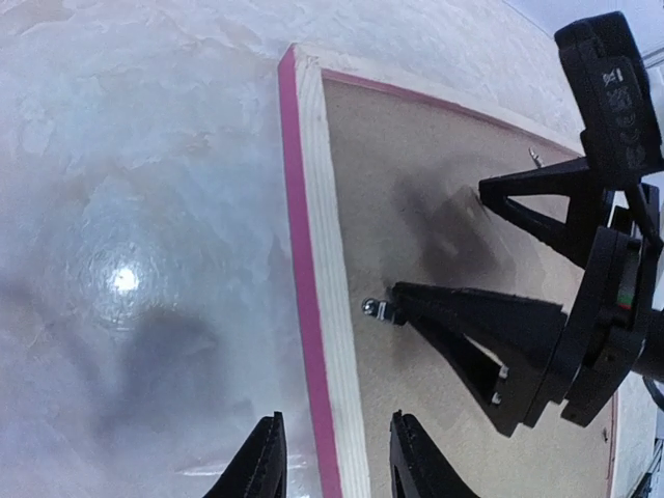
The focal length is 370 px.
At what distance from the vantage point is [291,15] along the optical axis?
186 mm

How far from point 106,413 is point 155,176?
95 millimetres

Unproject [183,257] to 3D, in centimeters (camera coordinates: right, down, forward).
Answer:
(-5.9, 0.3, 13.6)

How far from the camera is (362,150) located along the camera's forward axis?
0.585 ft

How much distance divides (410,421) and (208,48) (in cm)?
18.1

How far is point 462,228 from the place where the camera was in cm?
20.3

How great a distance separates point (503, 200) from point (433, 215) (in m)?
0.045

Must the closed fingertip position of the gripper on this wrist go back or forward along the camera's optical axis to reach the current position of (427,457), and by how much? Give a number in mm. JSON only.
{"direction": "back", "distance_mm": 26}

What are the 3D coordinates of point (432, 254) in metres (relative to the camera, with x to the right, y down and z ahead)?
(0.052, 0.003, 0.188)

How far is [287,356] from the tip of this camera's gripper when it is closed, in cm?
5.8

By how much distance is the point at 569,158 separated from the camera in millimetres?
307

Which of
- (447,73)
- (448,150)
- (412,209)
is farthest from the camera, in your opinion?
(447,73)

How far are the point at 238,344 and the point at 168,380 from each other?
32 millimetres

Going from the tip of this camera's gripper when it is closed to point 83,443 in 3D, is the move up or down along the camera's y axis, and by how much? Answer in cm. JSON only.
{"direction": "down", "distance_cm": 2.2}

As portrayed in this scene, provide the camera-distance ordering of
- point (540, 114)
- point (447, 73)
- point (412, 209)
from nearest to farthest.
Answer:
point (412, 209) → point (447, 73) → point (540, 114)

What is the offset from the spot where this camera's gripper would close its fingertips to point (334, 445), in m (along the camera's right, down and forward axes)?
(-0.001, 0.028, 0.039)

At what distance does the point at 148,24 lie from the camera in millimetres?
144

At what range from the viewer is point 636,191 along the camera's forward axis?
84 millimetres

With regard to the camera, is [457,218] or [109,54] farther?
[457,218]

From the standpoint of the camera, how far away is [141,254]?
12.8 centimetres

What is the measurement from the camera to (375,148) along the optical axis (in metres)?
0.182

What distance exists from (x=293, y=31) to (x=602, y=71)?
0.545ft

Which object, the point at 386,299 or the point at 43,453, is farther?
the point at 386,299

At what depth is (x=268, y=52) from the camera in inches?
6.82

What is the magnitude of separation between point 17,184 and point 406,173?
0.607ft

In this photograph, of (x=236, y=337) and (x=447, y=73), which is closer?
(x=236, y=337)

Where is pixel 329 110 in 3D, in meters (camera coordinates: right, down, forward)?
(-0.002, -0.069, 0.173)
